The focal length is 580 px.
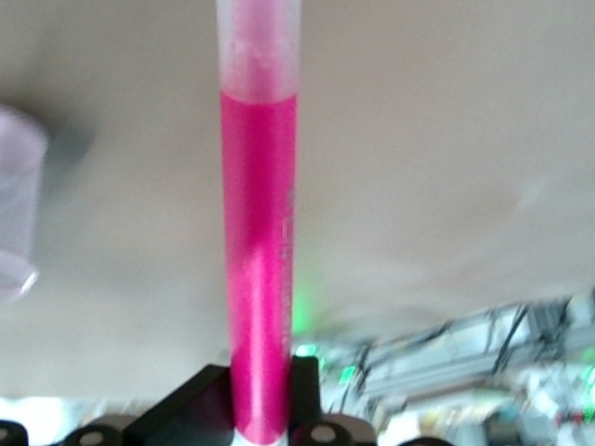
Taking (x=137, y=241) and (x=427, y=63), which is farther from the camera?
(x=137, y=241)

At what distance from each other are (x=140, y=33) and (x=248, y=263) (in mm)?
226

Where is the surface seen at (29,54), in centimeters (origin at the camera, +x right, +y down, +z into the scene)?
(-14.7, -9.2, 31.1)

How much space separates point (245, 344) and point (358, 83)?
0.844 ft

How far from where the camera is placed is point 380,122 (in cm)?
39.9

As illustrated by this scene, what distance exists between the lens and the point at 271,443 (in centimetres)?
14.6

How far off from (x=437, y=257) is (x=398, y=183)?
0.202 metres

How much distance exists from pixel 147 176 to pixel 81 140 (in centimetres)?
6.5

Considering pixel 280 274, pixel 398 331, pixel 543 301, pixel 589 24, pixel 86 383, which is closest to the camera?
pixel 280 274

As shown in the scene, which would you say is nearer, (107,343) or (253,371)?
(253,371)

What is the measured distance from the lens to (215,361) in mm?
1084

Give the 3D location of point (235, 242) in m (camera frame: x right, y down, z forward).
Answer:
(-0.013, 0.004, 0.119)

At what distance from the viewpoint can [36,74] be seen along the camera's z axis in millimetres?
326

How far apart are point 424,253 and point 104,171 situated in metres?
0.364

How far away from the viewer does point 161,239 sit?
1.820 feet

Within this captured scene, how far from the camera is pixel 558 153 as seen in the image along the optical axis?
1.504 feet

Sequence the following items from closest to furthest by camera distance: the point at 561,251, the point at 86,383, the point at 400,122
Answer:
1. the point at 400,122
2. the point at 561,251
3. the point at 86,383

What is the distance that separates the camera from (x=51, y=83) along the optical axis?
334 millimetres

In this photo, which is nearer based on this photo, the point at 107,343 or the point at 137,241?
the point at 137,241

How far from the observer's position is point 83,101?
353 mm

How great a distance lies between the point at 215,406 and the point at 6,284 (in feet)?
0.959

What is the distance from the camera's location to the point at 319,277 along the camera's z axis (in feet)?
2.265

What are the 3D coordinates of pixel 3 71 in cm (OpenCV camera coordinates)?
(-16.6, -8.6, 32.1)
